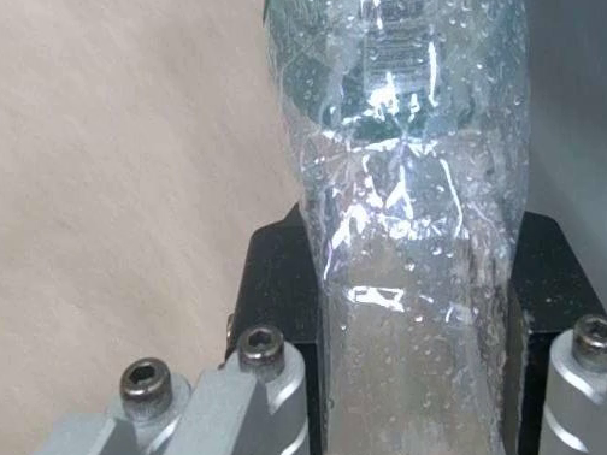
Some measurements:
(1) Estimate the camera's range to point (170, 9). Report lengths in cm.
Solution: around 64.1 centimeters
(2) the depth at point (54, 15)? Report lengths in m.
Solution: around 0.634 meters
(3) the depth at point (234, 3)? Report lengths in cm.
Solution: around 64.9 centimeters
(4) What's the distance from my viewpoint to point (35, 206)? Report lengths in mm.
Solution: around 481 millimeters
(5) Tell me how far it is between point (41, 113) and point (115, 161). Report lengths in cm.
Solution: around 8.9 centimeters
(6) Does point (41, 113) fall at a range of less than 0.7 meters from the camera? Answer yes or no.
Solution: yes
